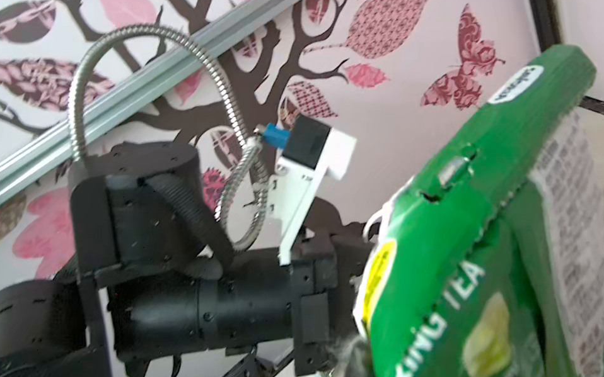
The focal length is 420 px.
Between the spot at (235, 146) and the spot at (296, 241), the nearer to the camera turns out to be the spot at (296, 241).
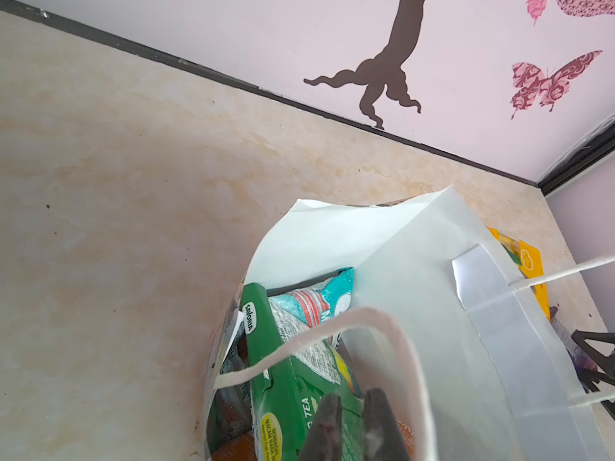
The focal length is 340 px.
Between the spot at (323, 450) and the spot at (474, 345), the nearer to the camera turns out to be the spot at (323, 450).
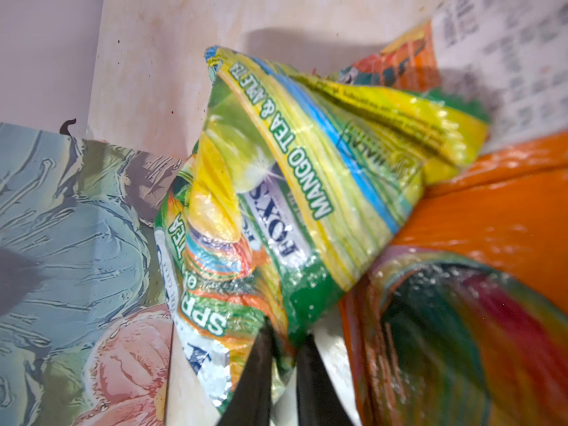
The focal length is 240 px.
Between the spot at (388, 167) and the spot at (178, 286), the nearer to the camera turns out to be the spot at (388, 167).
